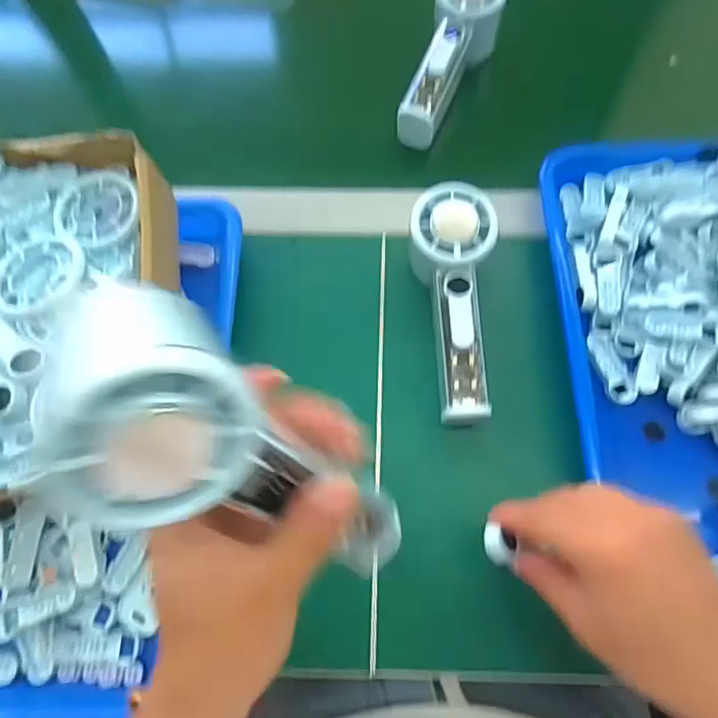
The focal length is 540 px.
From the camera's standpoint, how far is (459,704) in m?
0.376

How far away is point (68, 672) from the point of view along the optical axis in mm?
328

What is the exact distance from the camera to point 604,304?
37.3 centimetres

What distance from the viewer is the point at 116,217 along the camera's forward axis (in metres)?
0.350

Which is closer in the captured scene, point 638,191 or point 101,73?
point 638,191

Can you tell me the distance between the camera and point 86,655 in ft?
1.082

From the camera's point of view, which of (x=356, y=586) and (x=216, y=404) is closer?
(x=216, y=404)

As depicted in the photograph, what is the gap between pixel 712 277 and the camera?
0.363 m

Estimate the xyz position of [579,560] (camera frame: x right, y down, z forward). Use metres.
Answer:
(0.103, 0.093, 0.251)

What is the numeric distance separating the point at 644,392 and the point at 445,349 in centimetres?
13.9

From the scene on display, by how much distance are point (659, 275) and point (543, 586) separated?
23.6cm

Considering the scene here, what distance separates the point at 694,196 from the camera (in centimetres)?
37.5

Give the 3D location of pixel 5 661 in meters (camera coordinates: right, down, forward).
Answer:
(-0.202, 0.173, 0.325)

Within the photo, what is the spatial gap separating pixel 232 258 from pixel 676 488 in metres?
0.340

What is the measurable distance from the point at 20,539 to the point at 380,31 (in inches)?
31.32

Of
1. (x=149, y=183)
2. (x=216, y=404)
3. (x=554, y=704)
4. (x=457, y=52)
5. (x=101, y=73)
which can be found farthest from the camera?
(x=101, y=73)

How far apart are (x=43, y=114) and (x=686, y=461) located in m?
1.005

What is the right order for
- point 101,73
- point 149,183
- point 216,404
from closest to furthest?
1. point 216,404
2. point 149,183
3. point 101,73

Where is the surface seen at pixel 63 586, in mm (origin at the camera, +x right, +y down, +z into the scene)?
(-175, 134, 334)

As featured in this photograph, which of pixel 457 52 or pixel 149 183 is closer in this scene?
pixel 149 183

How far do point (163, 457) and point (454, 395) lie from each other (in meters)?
0.220

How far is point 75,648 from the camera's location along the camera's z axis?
329mm

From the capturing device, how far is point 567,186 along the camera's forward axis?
0.405 m
